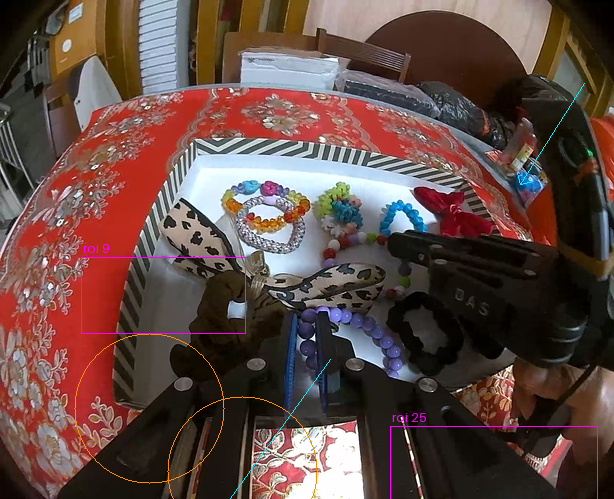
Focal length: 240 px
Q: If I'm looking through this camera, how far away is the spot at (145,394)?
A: 94 mm
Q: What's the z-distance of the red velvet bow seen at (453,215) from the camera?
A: 221 mm
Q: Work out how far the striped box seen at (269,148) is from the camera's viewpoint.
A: 212 mm
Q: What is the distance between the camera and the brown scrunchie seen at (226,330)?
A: 107 mm
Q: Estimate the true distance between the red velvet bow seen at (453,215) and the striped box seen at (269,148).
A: 207 mm
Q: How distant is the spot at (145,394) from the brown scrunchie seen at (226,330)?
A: 70 mm
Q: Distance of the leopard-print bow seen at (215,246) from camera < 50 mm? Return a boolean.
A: false
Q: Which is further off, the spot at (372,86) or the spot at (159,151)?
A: the spot at (372,86)
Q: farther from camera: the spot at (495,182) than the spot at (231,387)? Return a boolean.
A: true
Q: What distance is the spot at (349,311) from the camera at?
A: 144 mm
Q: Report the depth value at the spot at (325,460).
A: 102 mm
